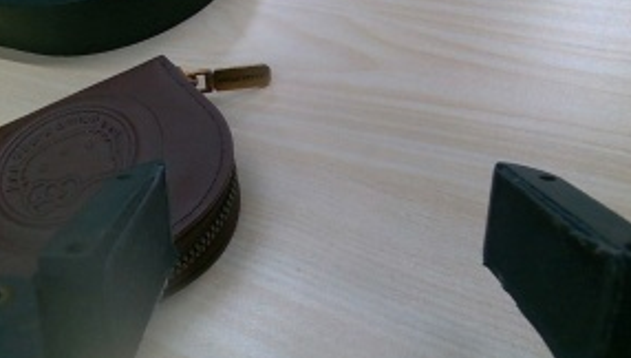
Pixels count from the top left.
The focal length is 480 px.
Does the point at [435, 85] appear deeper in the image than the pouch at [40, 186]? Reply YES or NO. YES
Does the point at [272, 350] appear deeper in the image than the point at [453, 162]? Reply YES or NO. NO
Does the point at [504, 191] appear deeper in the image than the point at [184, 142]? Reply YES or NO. NO
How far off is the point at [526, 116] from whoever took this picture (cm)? About 18.1 cm
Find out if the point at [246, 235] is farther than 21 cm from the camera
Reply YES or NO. NO
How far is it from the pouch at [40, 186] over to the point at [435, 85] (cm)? About 14.9 cm
